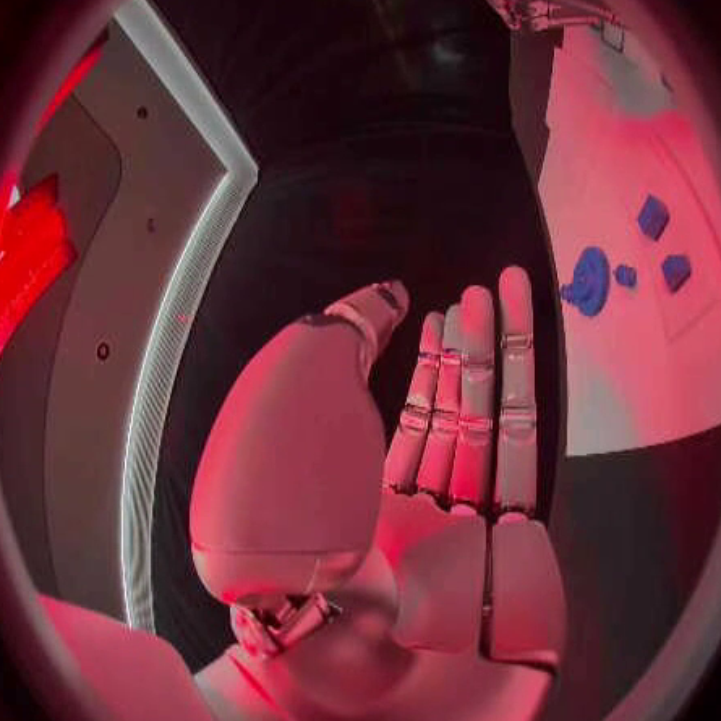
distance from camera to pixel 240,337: 100.1 cm
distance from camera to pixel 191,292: 128.6 cm
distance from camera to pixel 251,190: 133.3 cm
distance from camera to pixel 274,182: 119.4 cm
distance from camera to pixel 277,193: 113.2 cm
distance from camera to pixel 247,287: 105.7 cm
